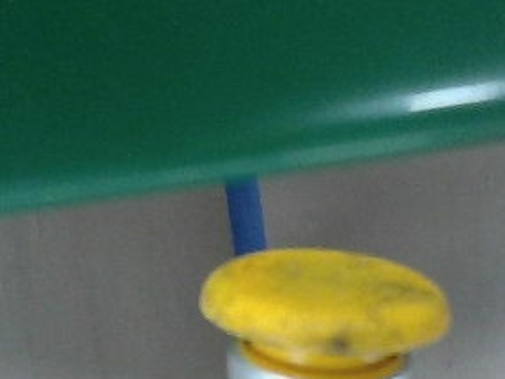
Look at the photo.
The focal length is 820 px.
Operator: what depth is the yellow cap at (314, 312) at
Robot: About 0.144 m.
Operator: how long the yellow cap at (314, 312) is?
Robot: Somewhere around 0.046 m.
